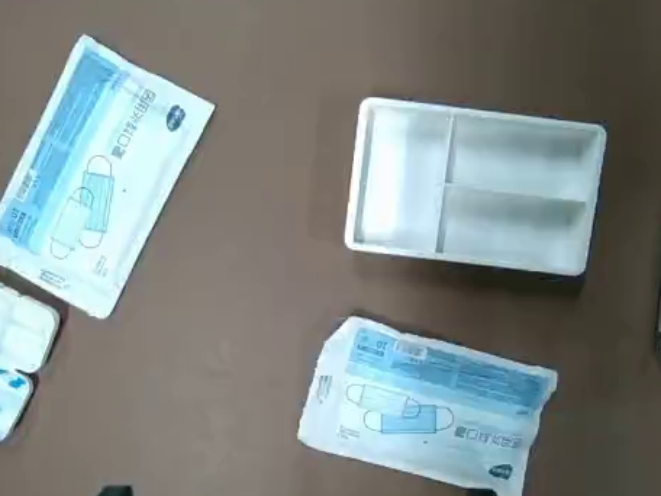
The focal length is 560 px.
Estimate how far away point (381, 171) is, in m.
0.56
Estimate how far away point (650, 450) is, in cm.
59.3
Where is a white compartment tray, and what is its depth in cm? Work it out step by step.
Position in the image: (451, 183)
Edges: (353, 172), (595, 201)
Apparent size = sqrt((595 - 353)^2 + (201 - 172)^2) = 244 px
Real size ≈ 23.5 cm
Distance from the camera = focal length * real size / apparent size = 560 * 23.5 / 244 = 53.9 cm
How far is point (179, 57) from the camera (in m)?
0.56
